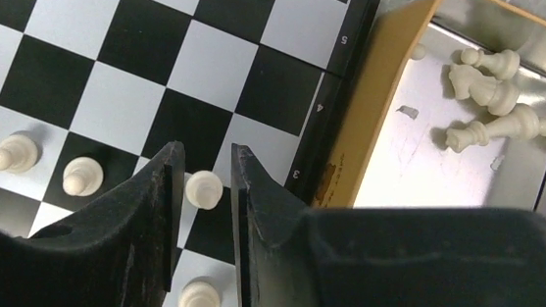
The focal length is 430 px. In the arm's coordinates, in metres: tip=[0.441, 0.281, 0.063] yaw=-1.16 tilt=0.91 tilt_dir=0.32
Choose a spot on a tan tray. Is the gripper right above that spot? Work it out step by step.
Tan tray: pixel (393, 167)
Going straight down, the gripper lands at: (200, 146)
Error right in the picture ≈ 0.097 m
Error up in the picture ≈ -0.012 m
Picture right, in the arm's axes = (cos(yaw), sin(yaw)) = (cos(-1.16), sin(-1.16)) = (0.399, -0.917)
Picture up, in the arm's axes = (-sin(yaw), cos(yaw)) = (0.917, 0.399)
Move = error right * picture right + error up * picture up = 0.097 * (0.399, -0.917) + (-0.012) * (0.917, 0.399) = (0.028, -0.094) m
Goal = tip + move = (0.441, 0.281) + (0.028, -0.094) = (0.469, 0.187) m
Distance to move = sqrt(0.028^2 + (-0.094)^2) = 0.098 m
Lined up (within 0.02 m)? 0.098 >= 0.02, so no
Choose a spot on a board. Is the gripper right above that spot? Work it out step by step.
Board: pixel (122, 9)
Going straight down, the gripper lands at: (200, 146)
Error right in the picture ≈ -0.034 m
Error up in the picture ≈ 0.060 m
Picture right, in the arm's axes = (cos(yaw), sin(yaw)) = (cos(-1.16), sin(-1.16)) = (0.399, -0.917)
Picture up, in the arm's axes = (-sin(yaw), cos(yaw)) = (0.917, 0.399)
Move = error right * picture right + error up * picture up = -0.034 * (0.399, -0.917) + 0.060 * (0.917, 0.399) = (0.041, 0.055) m
Goal = tip + move = (0.441, 0.281) + (0.041, 0.055) = (0.482, 0.336) m
Distance to move = sqrt(0.041^2 + 0.055^2) = 0.069 m
Lined up (within 0.02 m)? 0.069 >= 0.02, so no
